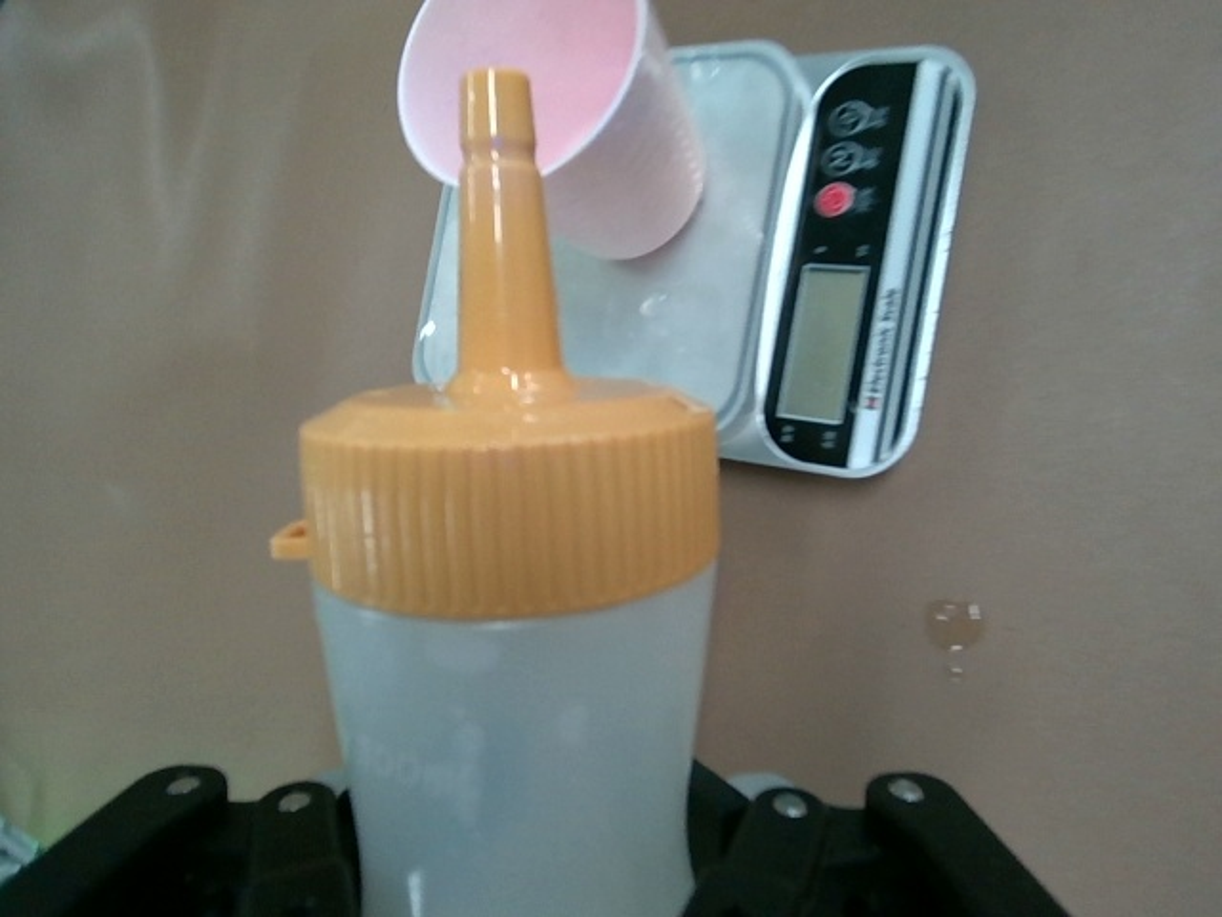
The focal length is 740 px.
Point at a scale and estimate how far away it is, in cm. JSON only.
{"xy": [787, 310], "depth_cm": 25.8}
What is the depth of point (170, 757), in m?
0.415
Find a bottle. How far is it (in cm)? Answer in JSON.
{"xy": [506, 533], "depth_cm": 7.3}
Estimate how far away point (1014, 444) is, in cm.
24.5
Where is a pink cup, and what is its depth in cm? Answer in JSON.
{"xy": [621, 161], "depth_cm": 19.9}
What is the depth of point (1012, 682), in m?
0.240
